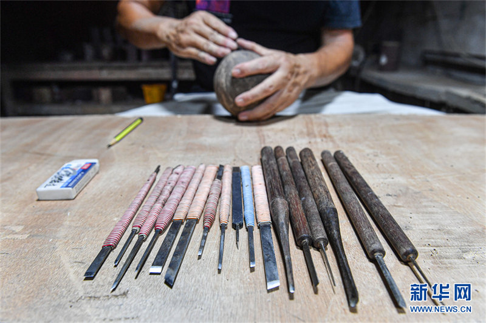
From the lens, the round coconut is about 56.4 cm away.
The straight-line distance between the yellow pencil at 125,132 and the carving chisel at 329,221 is 35.7 cm.
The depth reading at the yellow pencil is 57.1 cm.
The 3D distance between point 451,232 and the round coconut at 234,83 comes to 34.8 cm.
